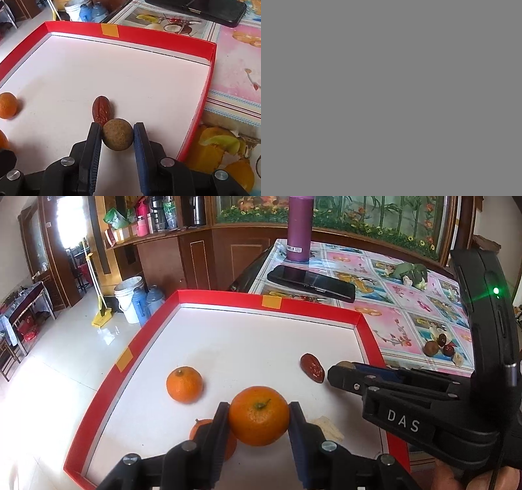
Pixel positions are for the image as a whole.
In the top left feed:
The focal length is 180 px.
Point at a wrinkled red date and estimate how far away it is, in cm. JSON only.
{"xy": [103, 110], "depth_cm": 14.6}
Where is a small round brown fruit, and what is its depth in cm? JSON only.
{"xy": [118, 135], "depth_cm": 11.4}
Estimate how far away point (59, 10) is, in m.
2.185
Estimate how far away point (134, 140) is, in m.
0.110
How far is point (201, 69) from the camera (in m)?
0.163
